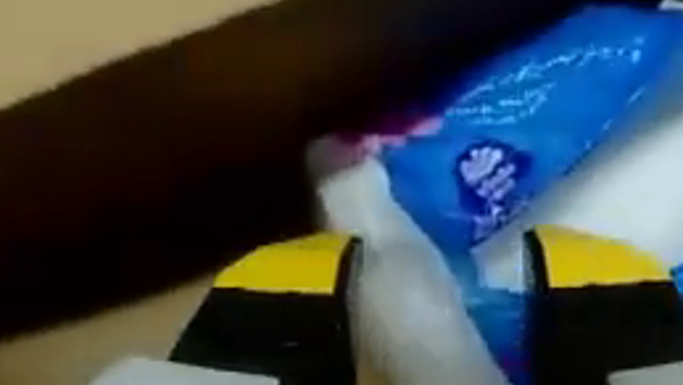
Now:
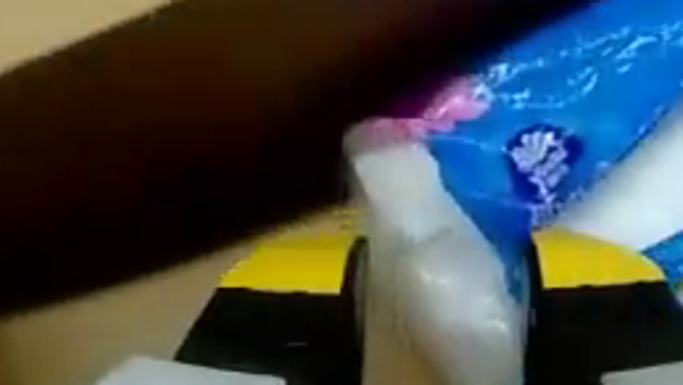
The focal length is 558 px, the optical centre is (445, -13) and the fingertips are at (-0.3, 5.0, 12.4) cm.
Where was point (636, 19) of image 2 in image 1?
[587, 43]
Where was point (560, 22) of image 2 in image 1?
[517, 49]
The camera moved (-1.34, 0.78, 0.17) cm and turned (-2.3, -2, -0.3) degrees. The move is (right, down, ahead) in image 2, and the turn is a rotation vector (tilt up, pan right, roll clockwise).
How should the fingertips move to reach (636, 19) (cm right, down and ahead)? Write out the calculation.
In image 1: (587, 43)
Lens distortion: too large to triangulate
Depth by eye ≈ 13.9 cm
Right of the camera ≈ 5.0 cm
Down from the camera ≈ 0.8 cm
From the fingertips = (right, down, depth) − fingertips = (5.0, 0.8, 13.9) − (-0.3, 5.0, 12.4) = (5.3, -4.2, 1.5) cm
Is that point where the fingertips would close? no
